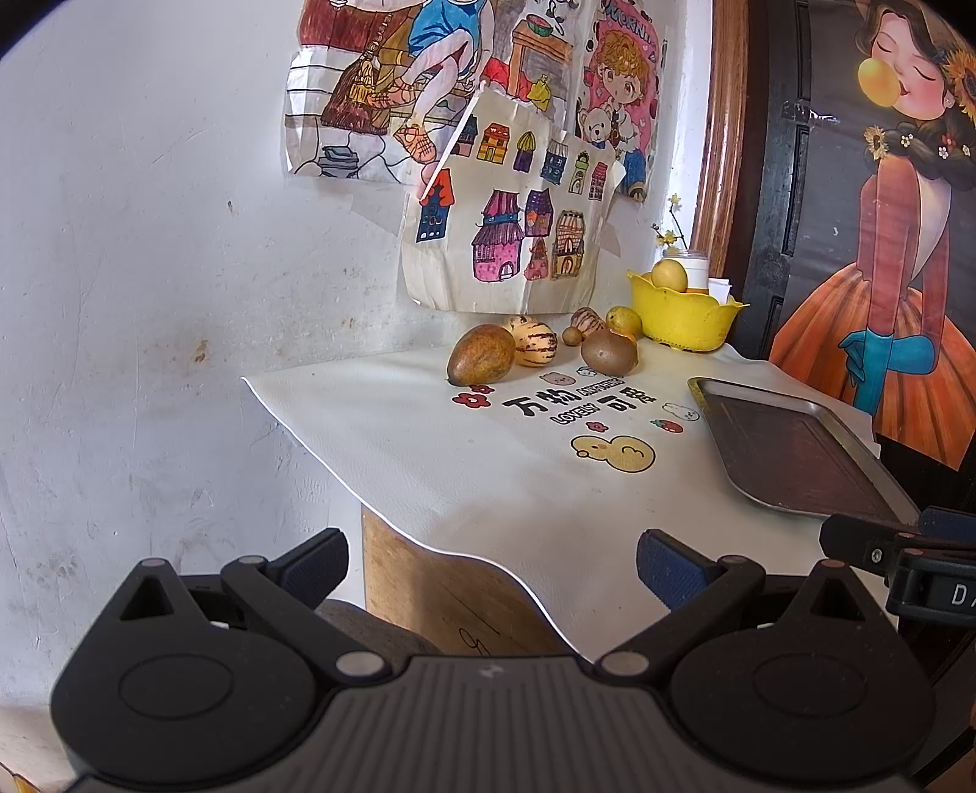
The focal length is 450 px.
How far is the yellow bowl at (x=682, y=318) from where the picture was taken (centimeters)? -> 63.8 cm from the camera.
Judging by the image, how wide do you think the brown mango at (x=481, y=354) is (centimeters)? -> 5.8 cm wide.
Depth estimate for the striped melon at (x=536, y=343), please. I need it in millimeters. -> Its depth is about 464 mm.
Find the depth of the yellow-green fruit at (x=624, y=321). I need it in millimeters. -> Close to 660 mm.
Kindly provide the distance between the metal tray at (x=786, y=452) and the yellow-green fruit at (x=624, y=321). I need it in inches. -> Approximately 14.0 in.
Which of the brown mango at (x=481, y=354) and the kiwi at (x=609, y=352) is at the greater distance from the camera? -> Looks like the kiwi.
